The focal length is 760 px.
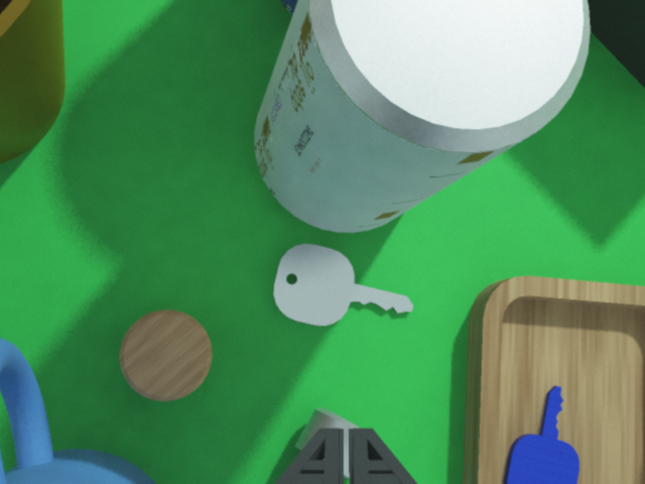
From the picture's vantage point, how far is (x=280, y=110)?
0.212 metres

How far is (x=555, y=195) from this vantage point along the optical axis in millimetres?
297

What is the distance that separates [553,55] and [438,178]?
0.041m

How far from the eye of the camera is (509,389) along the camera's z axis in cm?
27.9

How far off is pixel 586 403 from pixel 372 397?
0.082 metres

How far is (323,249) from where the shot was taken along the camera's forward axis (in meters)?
0.273

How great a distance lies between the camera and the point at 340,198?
0.224 m

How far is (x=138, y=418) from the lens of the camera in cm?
25.6

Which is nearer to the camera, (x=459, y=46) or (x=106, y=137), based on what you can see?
(x=459, y=46)

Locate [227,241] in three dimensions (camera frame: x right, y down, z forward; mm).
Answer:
(-34, 0, 270)

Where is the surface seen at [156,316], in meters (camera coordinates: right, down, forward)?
(-0.050, 0.022, 0.231)

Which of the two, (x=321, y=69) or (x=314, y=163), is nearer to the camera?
(x=321, y=69)

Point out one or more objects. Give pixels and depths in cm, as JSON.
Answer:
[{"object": "cylinder", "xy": [165, 355], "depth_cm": 23.0}, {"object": "tray", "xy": [596, 372], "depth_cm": 28.6}, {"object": "key", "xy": [325, 287], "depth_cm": 27.1}, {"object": "can", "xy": [408, 99], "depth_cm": 15.9}]

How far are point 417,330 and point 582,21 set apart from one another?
138 millimetres

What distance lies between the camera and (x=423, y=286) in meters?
0.281

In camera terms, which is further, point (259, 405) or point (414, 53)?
point (259, 405)

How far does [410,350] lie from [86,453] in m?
0.116

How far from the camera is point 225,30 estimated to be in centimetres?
28.1
